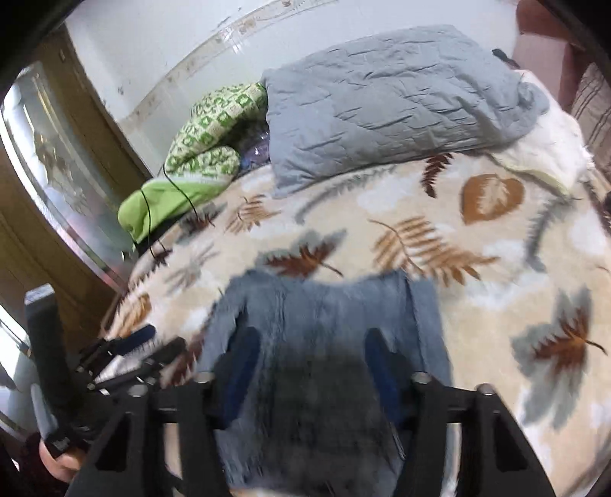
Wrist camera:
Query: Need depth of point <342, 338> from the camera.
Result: 7.6 inches
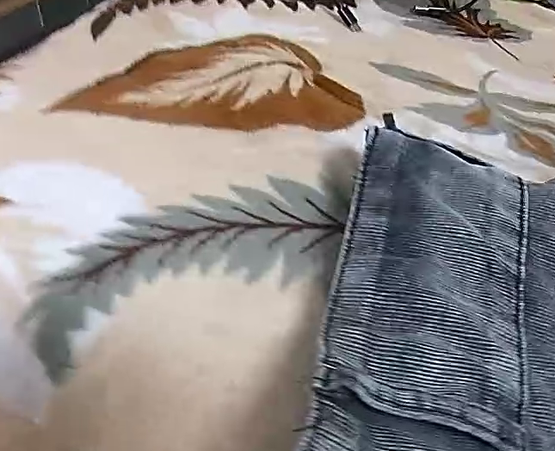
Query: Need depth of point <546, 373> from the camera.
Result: 6.1 inches
